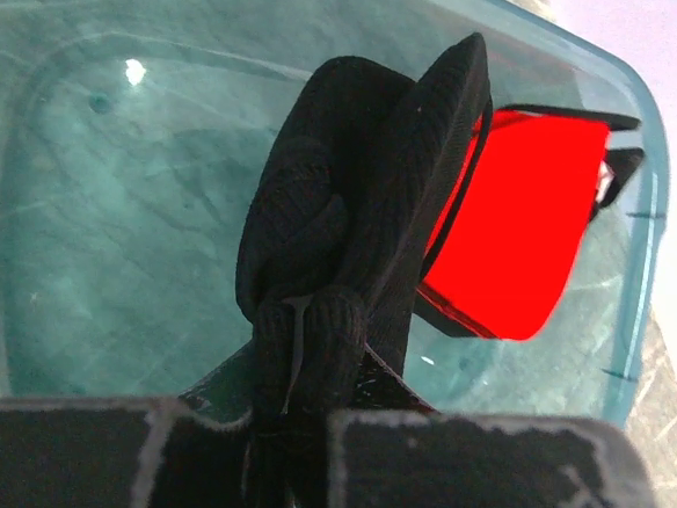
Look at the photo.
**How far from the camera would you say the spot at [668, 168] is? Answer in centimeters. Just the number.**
28.8

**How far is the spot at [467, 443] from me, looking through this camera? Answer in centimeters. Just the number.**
3.3

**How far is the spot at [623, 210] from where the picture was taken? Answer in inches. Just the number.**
11.9

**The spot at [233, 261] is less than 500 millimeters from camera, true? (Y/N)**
Y

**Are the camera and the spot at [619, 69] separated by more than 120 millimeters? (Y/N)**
Y

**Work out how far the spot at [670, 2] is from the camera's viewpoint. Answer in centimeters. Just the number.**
30.2

